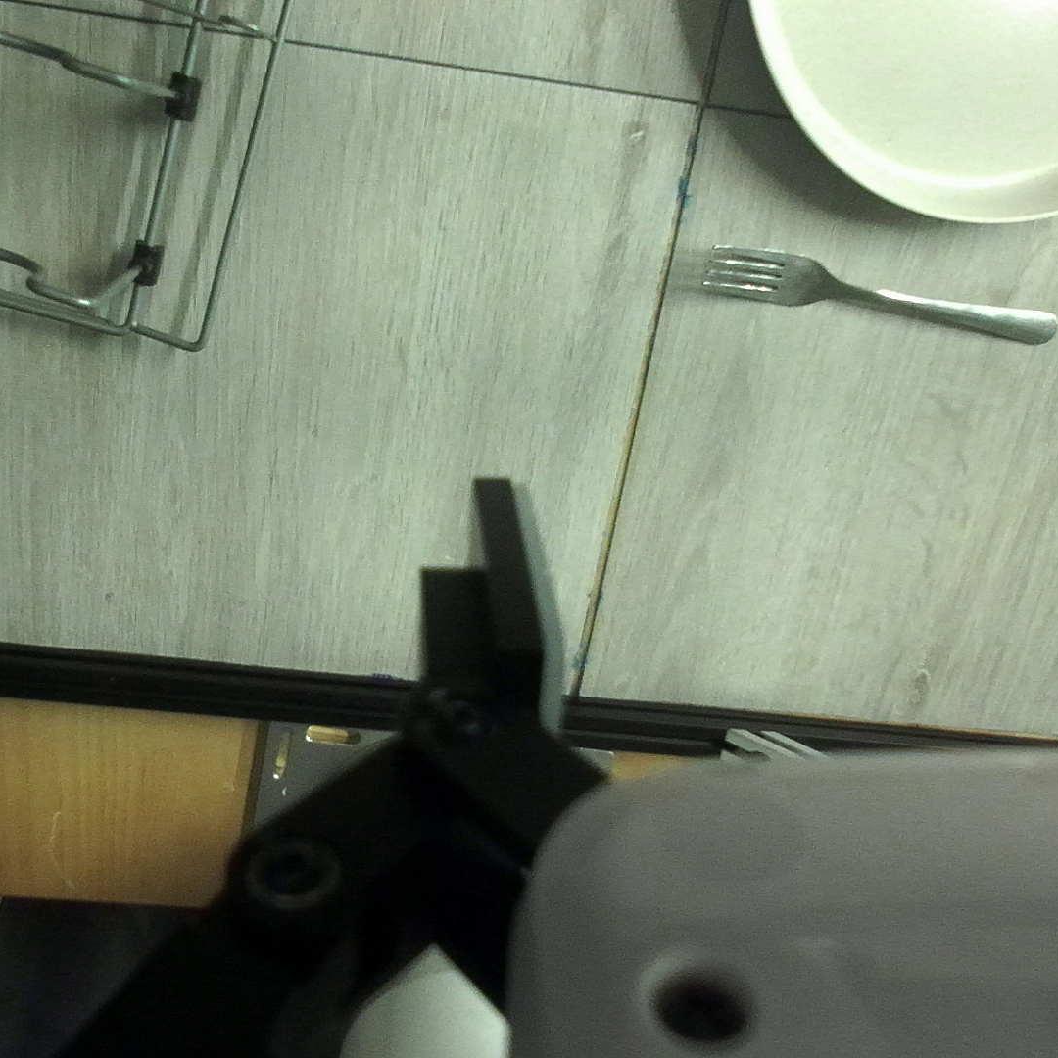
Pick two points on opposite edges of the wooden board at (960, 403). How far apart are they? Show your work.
True size ≈ 26.2 cm
Endpoints: (916, 723), (985, 226)
Size in the image = sqrt((985 - 916)^2 + (723 - 226)^2) = 502 px
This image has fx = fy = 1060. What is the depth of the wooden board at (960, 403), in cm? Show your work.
Depth = focal length * true size / size in the image = 1060 * 26.2 / 502 = 55.3 cm
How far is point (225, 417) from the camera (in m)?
0.495
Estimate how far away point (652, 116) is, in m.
0.458
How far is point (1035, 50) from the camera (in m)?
0.454
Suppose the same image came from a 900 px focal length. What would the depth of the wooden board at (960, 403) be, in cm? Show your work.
Depth = focal length * true size / size in the image = 900 * 26.2 / 502 = 47.0 cm
